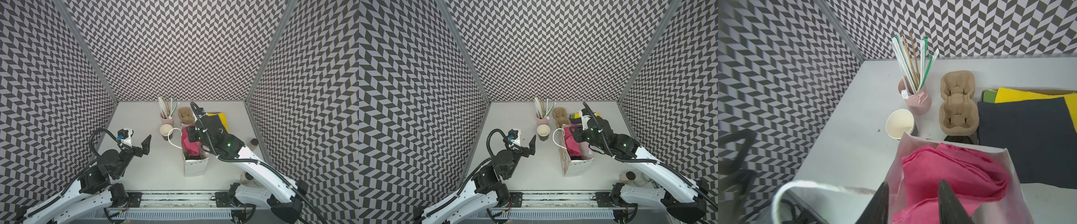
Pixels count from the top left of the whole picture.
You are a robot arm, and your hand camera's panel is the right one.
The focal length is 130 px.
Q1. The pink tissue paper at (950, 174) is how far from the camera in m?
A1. 0.133m

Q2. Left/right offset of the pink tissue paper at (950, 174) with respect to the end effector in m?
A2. Right by 0.046m

